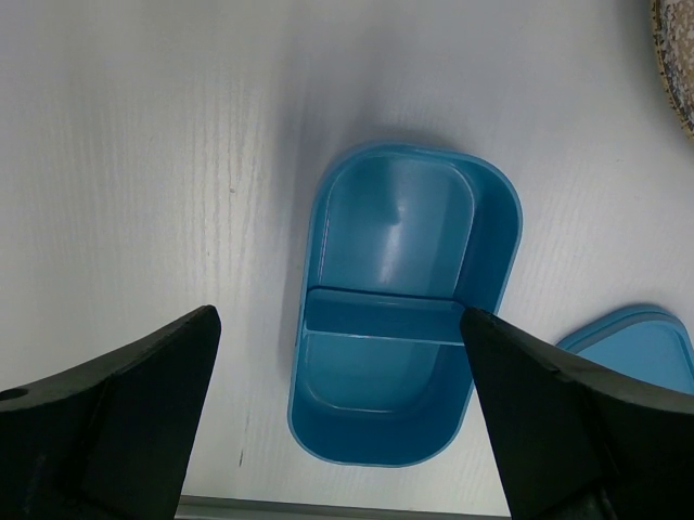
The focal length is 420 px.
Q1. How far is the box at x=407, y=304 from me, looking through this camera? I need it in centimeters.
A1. roughly 25.6 cm

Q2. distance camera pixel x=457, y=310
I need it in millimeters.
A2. roughly 255 mm

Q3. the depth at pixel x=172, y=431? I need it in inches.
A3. roughly 4.3 in

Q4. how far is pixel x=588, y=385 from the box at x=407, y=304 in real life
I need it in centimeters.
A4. roughly 17.7 cm

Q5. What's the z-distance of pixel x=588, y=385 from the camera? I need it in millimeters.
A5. roughly 80 mm

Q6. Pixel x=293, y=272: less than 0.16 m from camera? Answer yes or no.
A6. no

